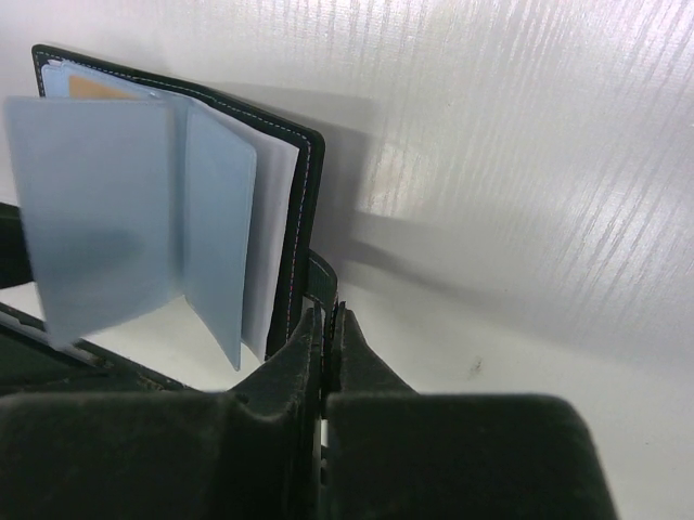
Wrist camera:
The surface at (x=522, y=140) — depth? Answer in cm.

14 centimeters

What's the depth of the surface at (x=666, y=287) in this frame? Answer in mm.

139 millimeters

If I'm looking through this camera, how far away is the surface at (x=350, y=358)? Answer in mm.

98 millimeters

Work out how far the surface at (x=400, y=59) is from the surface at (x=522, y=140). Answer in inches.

2 inches

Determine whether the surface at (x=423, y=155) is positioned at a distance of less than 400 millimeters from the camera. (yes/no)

Yes

